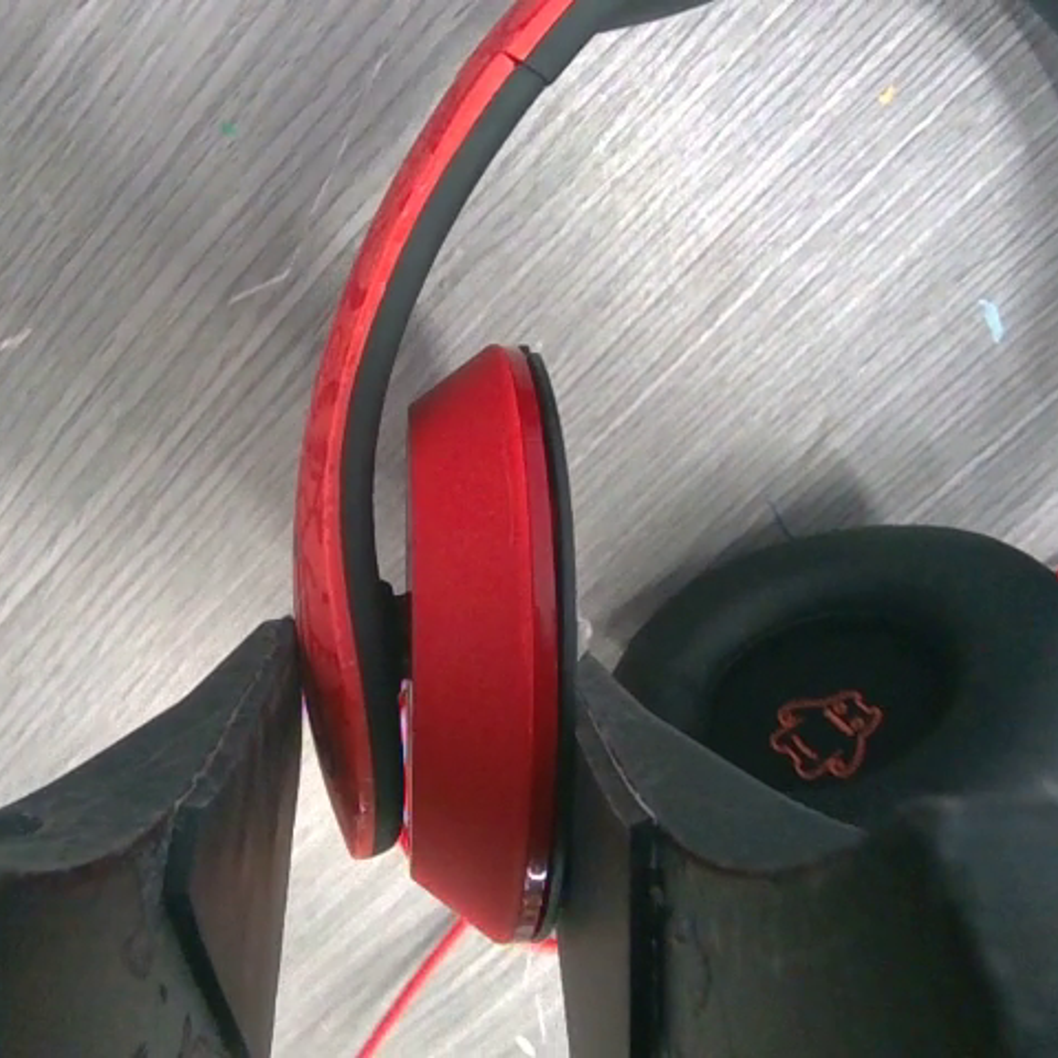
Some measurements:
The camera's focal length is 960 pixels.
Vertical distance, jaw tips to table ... 57 mm.
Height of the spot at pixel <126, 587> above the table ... 0 mm.
